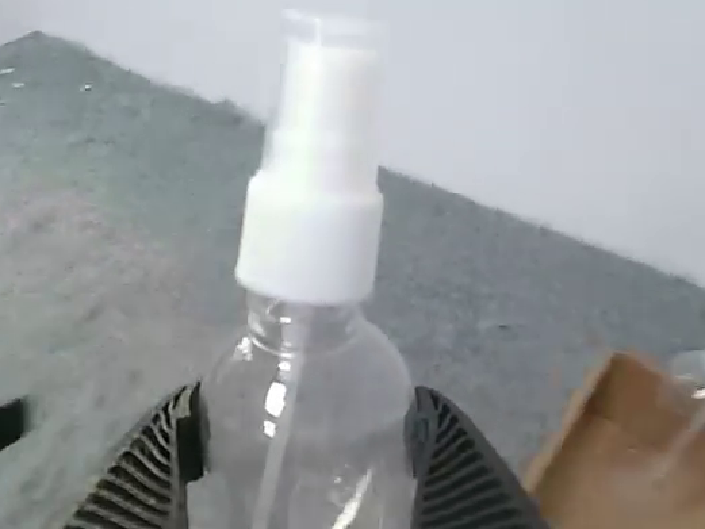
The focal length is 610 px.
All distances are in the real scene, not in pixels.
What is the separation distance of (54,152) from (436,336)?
0.38 m

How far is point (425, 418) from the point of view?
0.394ft

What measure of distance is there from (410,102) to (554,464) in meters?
0.35

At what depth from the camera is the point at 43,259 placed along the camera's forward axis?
45.7cm

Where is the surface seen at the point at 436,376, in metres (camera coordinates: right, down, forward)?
(0.061, 0.082, 0.446)

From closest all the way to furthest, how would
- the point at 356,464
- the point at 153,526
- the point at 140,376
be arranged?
the point at 153,526, the point at 356,464, the point at 140,376

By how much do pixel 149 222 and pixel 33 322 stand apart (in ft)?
0.41

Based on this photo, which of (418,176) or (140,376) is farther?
(418,176)

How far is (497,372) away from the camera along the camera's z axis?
453mm

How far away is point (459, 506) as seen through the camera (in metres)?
0.09

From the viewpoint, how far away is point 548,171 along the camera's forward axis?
55.7 cm

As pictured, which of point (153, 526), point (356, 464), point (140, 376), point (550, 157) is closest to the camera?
point (153, 526)

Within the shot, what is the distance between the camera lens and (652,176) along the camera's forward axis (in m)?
0.51

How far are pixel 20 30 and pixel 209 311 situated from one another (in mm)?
555

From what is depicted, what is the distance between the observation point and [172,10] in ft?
2.10

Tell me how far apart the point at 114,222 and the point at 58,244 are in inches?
1.84

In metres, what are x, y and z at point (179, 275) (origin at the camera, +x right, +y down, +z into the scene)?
(-0.132, 0.008, 0.461)

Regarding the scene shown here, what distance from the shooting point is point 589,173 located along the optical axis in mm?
538

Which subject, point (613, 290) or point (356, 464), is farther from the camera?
point (613, 290)

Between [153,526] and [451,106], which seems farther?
[451,106]

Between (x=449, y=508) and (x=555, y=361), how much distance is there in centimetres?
39.6

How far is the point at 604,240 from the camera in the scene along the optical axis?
1.845ft

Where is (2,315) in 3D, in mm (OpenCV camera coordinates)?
(-242, 36, 416)
